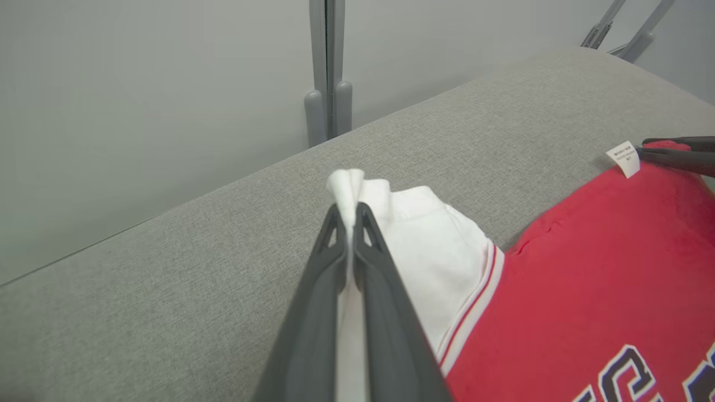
(1) Taking the point at (382, 142) as the reference, how far behind it is the grey post at (328, 67) in depth?
a. 22 cm b. 10 cm
Solution: a.
(2) Could you estimate how far the point at (135, 127) is from the camera?
a. 40 cm b. 18 cm
Solution: a.
(3) Could you estimate how far the point at (80, 49) is from the camera?
a. 31 cm b. 18 cm
Solution: a.
(4) Need depth of the point at (600, 101) from the camera.
a. 21 cm b. 35 cm c. 59 cm
Solution: b.
(5) Which is closest to the camera between the point at (594, 187) and the point at (372, 92)?
a. the point at (372, 92) b. the point at (594, 187)
Solution: b.
(6) Let me know the depth of the point at (61, 379).
a. 28 cm b. 16 cm
Solution: b.
(7) How far is the point at (382, 142) located from the grey post at (328, 67)?
a. 30 cm b. 14 cm
Solution: a.
